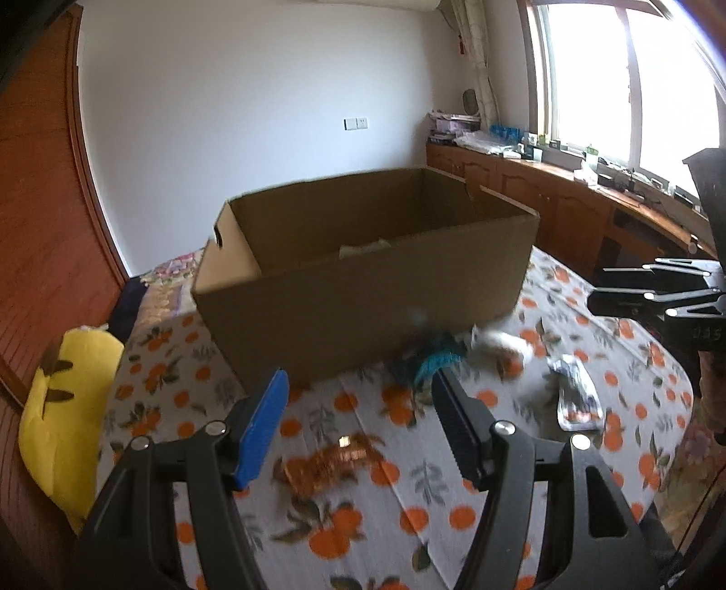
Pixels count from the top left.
wooden sideboard position in the image = (567, 204)
pixel of the silver packet = (576, 395)
camera range to pixel (336, 159) = 182.7 cm
the teal packet camera depth = 23.2 cm
pixel (323, 455) range from camera = 18.7 cm
the open cardboard box at (363, 291) depth estimate = 19.7 cm
